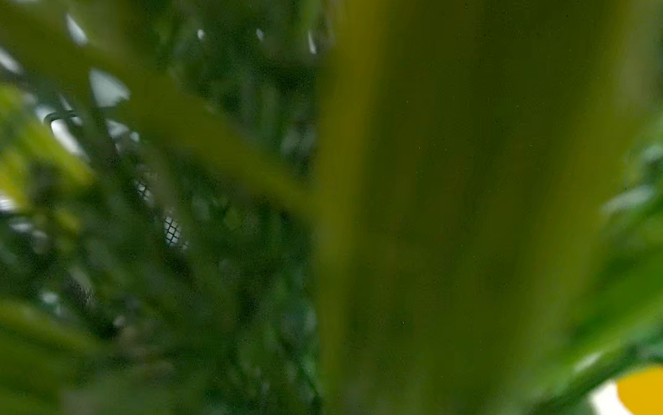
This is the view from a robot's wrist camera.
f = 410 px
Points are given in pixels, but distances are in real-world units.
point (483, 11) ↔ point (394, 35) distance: 0.8 centimeters.
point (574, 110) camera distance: 3.7 centimeters.
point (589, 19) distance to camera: 3.6 centimeters.
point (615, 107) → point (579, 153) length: 0.5 centimeters.
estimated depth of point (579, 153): 3.8 centimeters.
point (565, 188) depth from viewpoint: 3.9 centimeters.
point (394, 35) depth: 3.9 centimeters.
